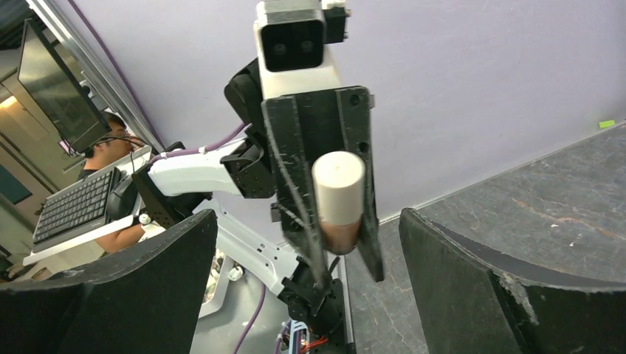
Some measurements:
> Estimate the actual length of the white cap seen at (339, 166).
38mm.
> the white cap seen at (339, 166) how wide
22mm.
